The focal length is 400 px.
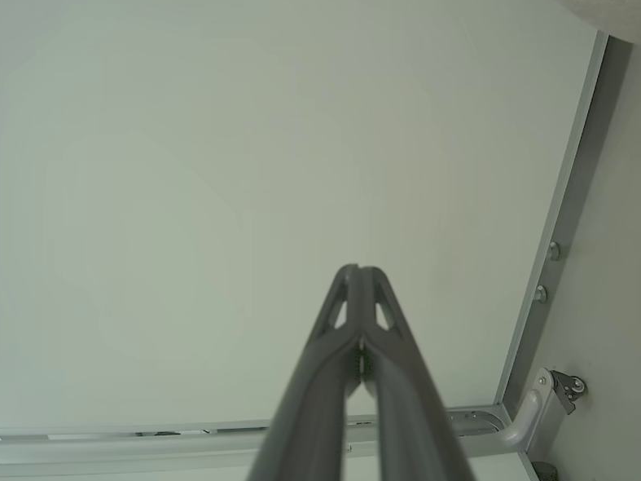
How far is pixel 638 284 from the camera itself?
1.851 ft

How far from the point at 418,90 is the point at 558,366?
61.0cm

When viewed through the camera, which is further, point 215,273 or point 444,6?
point 215,273

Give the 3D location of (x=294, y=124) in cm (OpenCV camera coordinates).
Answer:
(-3.8, -17.2, 59.9)

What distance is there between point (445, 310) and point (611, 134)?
413mm

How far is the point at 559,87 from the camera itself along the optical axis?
0.57m

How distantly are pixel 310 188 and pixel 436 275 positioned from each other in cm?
28.7

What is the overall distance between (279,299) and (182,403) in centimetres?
34.1

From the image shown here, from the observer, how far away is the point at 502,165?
630 mm

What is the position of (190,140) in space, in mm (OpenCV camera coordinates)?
(-191, -147, 603)

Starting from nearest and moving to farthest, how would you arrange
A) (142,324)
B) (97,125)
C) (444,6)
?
(444,6) → (97,125) → (142,324)

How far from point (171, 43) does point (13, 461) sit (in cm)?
84.7

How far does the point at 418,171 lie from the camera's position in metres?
0.64

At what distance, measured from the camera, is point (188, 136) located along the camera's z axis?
23.65 inches

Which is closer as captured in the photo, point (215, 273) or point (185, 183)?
point (185, 183)

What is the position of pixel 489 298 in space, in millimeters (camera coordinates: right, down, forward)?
(328, 114, 756)

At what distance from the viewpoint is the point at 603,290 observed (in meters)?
0.64

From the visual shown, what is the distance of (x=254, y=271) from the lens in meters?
0.71

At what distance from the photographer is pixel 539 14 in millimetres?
529

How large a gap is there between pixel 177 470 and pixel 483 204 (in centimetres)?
75.4

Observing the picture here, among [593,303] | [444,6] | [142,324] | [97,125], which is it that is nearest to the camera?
[444,6]

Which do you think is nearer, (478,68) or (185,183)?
(478,68)

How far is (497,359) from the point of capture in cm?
83.0
